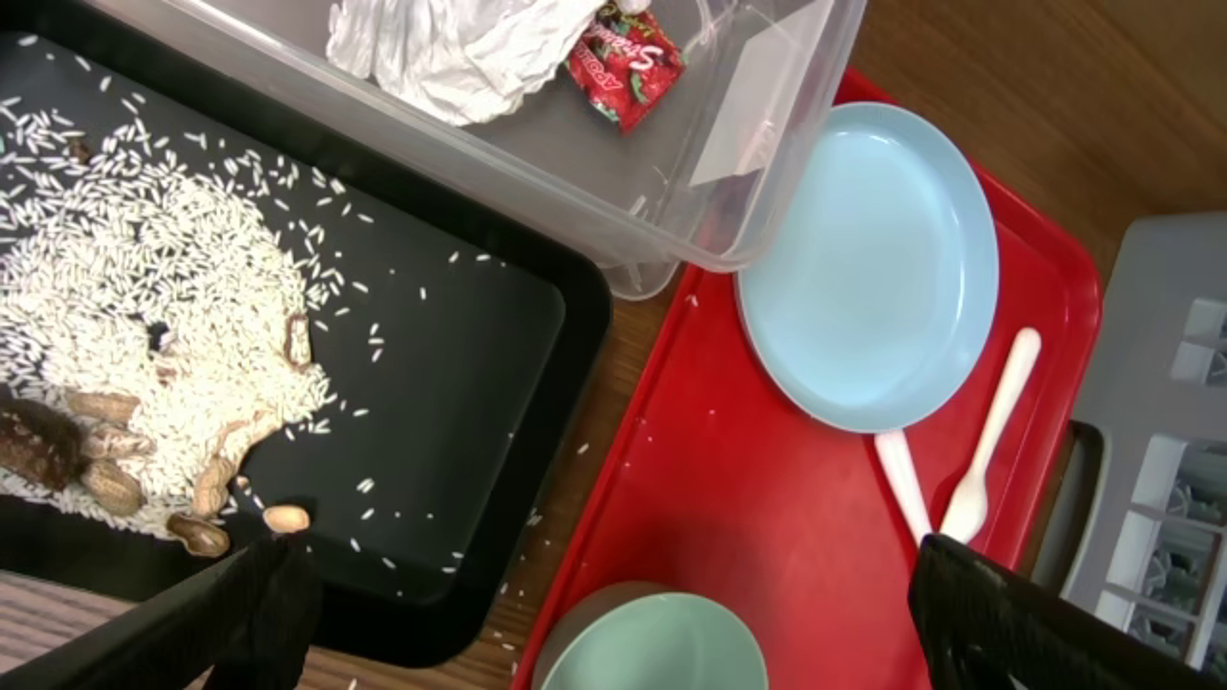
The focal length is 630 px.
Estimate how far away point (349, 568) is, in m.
0.278
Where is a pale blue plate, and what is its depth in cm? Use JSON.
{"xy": [867, 294], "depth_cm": 36.9}
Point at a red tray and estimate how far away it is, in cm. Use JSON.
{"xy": [742, 514], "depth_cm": 34.7}
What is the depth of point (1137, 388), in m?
0.409
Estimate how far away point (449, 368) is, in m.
0.290
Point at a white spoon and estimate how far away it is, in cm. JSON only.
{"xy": [969, 501], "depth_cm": 39.5}
